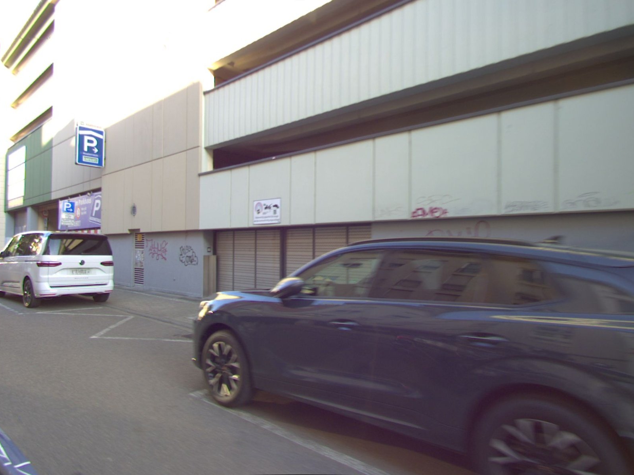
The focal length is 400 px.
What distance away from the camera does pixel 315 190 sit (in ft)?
28.1

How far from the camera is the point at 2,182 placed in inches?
1109

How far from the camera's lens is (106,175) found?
1599 centimetres

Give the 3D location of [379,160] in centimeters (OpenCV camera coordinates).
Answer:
(117, -142, 754)

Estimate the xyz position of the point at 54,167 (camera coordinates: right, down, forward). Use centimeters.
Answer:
(-1412, -365, 2076)

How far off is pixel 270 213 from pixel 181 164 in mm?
4459

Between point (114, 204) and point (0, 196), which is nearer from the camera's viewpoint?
point (114, 204)

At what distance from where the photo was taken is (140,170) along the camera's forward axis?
550 inches

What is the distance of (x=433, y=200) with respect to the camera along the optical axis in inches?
269

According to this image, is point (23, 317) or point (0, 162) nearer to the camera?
point (23, 317)

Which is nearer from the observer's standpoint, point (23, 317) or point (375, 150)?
point (375, 150)

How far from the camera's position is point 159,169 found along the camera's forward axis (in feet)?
42.9

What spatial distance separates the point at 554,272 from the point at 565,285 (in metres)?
0.08

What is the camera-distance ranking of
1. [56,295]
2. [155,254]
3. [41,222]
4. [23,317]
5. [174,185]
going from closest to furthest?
[23,317] < [56,295] < [174,185] < [155,254] < [41,222]

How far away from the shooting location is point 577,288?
2.19 meters

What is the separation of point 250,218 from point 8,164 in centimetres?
2797

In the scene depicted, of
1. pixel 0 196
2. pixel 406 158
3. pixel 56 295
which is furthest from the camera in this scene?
pixel 0 196

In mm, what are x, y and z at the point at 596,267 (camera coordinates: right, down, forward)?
(1503, 158, 2187)

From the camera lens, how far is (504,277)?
2.38m

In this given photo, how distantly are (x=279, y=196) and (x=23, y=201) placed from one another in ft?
77.8

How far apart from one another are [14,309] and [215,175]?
594cm

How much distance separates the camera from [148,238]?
1376 cm

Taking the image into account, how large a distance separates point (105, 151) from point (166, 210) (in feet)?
18.7
